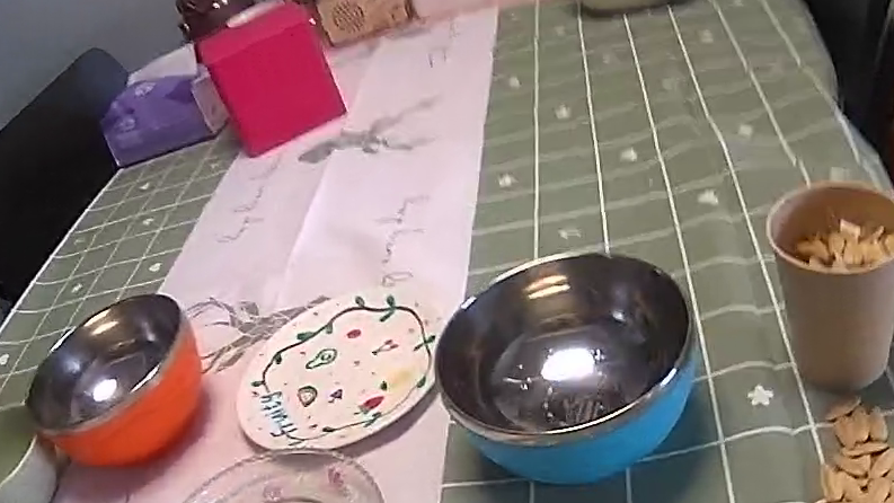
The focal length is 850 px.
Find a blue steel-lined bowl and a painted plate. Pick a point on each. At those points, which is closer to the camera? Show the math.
Blue steel-lined bowl: pixel (567, 367), depth ≈ 43.5 cm
Painted plate: pixel (342, 371), depth ≈ 54.4 cm
Compare the depths: 43.5 < 54.4
Closer: blue steel-lined bowl
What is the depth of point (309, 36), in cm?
83.1
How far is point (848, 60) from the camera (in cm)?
61.1
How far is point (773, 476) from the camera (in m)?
0.387
